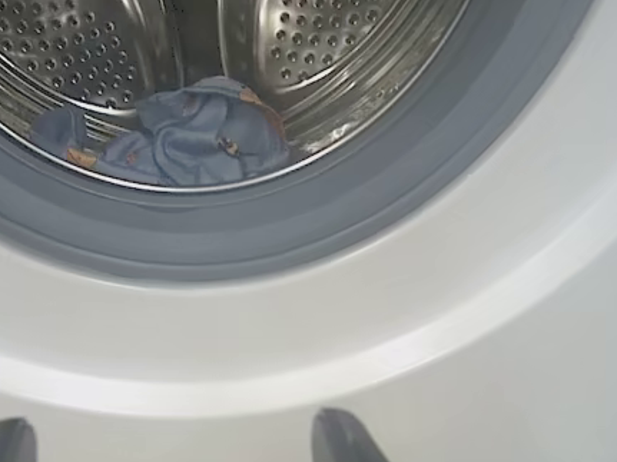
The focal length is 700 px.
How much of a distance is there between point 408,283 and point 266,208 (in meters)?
0.09

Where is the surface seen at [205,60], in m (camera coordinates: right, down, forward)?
(-0.093, -0.151, 0.660)

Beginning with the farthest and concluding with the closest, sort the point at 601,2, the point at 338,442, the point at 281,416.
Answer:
the point at 281,416, the point at 601,2, the point at 338,442

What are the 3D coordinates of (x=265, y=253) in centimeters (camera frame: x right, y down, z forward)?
(-2.1, 1.2, 36.3)

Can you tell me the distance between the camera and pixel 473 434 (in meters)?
0.43

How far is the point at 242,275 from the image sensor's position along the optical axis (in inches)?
14.44

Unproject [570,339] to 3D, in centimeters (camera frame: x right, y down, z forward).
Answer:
(14.1, 6.1, 39.9)

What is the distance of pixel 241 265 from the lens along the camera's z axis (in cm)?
36.4

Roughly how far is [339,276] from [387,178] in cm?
5.8

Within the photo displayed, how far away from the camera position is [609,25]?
33.9cm

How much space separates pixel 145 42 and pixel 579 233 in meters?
0.42

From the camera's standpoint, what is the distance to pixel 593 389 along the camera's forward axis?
42.3 centimetres

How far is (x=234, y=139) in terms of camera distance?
20.44 inches

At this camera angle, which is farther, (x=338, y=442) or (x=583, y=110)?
(x=583, y=110)

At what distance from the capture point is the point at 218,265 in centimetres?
36.2

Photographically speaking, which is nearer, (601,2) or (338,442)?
(338,442)

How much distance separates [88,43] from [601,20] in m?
0.44

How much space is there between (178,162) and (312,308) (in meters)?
0.18

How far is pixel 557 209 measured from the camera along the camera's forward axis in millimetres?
375

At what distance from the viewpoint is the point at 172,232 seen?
1.148 ft

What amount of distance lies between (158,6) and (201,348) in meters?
0.36

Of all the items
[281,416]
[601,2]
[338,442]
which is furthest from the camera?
[281,416]
